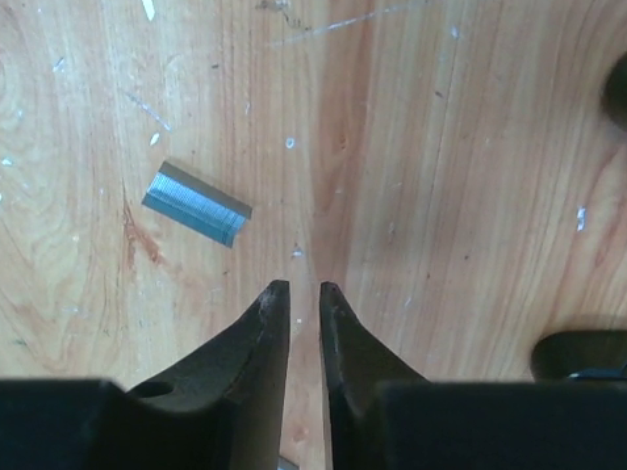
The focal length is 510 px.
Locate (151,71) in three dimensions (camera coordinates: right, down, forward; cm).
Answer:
(-4.5, -4.6, 14.3)

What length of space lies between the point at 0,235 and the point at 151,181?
55 mm

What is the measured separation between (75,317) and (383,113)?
129 mm

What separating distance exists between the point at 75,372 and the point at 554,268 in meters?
0.183

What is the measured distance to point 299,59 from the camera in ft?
0.469

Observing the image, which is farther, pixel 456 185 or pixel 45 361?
pixel 45 361

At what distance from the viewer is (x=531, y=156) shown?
0.161 meters

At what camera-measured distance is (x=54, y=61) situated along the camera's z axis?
14.0cm

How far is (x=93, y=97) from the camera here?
146 millimetres

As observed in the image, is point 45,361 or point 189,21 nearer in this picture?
point 189,21

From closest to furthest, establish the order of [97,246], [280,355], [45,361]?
1. [280,355]
2. [97,246]
3. [45,361]

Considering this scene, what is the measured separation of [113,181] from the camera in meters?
0.159

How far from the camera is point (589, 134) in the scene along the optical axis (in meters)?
0.158

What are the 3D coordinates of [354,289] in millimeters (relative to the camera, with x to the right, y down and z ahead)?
(15, 20, 185)

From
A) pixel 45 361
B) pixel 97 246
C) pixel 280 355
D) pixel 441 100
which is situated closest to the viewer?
pixel 280 355

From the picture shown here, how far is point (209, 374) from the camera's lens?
0.082 meters

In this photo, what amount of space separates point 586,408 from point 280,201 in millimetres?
138

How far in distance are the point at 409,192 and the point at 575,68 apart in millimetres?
61

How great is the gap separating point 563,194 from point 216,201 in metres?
0.115

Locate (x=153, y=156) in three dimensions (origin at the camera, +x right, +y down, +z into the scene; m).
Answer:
(-0.049, -0.024, 0.156)

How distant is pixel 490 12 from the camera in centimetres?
13.8

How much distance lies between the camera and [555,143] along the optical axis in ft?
0.521
